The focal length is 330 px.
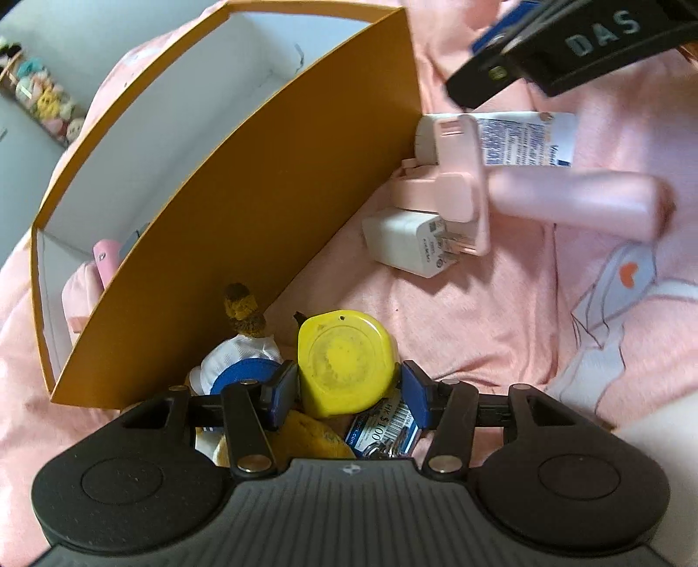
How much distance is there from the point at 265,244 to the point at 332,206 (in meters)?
0.04

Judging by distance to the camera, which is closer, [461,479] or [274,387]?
[461,479]

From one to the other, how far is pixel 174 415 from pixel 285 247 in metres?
0.11

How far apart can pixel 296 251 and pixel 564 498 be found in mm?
160

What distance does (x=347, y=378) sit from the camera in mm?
135

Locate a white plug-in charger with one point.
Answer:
[410,244]

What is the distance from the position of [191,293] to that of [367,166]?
0.11 metres

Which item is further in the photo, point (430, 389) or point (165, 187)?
point (165, 187)

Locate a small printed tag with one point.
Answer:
[386,425]

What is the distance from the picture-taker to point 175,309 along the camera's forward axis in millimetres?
131

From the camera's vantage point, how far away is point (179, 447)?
6.0 cm

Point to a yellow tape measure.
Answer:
(344,364)

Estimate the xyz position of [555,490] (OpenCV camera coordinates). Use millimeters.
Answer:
(39, 38, 45)

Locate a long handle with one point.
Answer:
(572,199)

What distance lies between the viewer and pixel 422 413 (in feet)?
0.34

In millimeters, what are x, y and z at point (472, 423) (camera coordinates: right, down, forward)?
(32, 34, 77)

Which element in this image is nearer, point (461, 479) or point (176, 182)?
point (461, 479)

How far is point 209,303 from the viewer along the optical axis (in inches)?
5.75

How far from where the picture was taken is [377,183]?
18.6 centimetres

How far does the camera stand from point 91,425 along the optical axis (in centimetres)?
15.0

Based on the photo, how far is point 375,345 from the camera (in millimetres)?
138
